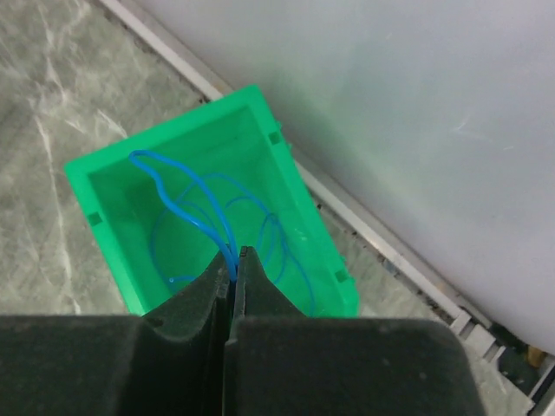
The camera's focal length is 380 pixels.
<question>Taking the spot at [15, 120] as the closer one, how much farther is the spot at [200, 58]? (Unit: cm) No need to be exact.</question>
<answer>4cm</answer>
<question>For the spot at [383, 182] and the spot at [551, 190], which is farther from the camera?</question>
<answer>the spot at [383, 182]</answer>
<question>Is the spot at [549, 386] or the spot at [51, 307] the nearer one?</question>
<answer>the spot at [51, 307]</answer>
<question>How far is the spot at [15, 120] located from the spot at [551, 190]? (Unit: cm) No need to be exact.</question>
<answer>34cm</answer>
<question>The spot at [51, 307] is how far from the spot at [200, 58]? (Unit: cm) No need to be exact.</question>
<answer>23cm</answer>
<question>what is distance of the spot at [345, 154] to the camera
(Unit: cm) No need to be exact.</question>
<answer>29cm</answer>
